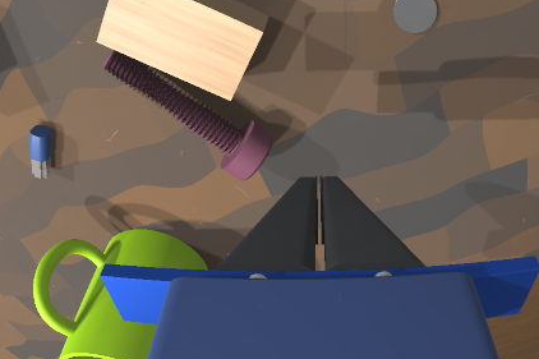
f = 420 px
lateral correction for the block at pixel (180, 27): Left
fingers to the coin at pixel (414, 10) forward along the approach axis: 7 cm
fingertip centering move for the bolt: Left: 6 cm, up: 1 cm
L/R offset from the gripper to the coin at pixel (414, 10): Right: 5 cm
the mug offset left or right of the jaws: Left: 12 cm
